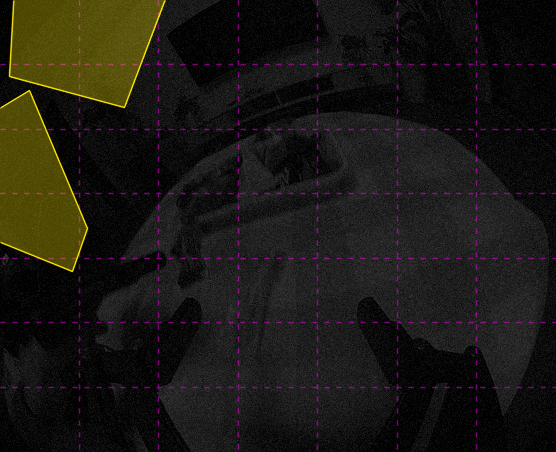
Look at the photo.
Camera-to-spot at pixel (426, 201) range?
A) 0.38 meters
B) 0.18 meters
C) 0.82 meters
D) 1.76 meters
B) 0.18 meters
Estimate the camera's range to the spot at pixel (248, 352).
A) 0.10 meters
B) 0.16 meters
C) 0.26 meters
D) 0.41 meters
B) 0.16 meters
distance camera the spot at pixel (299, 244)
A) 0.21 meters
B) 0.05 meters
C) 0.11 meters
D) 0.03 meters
A) 0.21 meters
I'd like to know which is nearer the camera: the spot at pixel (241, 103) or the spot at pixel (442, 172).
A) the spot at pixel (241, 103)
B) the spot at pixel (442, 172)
B) the spot at pixel (442, 172)
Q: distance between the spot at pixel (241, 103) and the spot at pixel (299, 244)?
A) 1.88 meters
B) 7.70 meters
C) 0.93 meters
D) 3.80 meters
A) 1.88 meters
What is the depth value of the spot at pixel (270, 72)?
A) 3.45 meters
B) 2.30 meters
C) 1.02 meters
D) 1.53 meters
D) 1.53 meters
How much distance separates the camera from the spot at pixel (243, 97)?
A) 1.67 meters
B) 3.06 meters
A) 1.67 meters
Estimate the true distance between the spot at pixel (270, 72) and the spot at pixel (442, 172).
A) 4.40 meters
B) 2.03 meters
B) 2.03 meters
